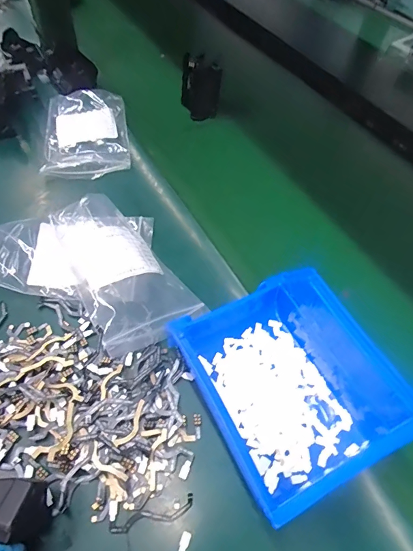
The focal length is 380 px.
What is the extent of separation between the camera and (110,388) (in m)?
0.279

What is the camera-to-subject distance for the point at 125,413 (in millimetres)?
270

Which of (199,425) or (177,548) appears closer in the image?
(177,548)

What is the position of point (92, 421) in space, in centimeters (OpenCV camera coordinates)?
(-8.0, 10.2, 26.5)

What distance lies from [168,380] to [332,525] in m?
0.140

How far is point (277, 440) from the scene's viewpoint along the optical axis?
0.261 metres

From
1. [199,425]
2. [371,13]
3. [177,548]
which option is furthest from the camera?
[371,13]

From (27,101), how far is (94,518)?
1.590 feet

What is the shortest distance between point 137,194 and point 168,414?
23.4 centimetres

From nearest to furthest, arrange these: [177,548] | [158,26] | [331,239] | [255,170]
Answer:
[177,548] < [331,239] < [255,170] < [158,26]

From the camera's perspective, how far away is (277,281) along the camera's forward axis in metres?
0.299

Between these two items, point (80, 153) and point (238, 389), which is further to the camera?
point (80, 153)

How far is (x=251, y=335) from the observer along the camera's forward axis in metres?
0.307

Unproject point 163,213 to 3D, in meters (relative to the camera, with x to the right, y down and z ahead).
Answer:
(-0.042, -0.062, 0.375)

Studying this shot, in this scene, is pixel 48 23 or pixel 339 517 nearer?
pixel 339 517

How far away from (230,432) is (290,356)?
10.9 centimetres

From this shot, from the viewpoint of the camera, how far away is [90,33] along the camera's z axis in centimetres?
62.6

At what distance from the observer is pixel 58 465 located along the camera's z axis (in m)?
0.252

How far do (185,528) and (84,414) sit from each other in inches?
3.91

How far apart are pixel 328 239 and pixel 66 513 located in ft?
1.080

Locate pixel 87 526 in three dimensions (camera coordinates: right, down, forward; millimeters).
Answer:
(-75, 158, 237)

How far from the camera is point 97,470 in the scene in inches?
9.86

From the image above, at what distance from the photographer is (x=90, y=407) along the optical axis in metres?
0.270
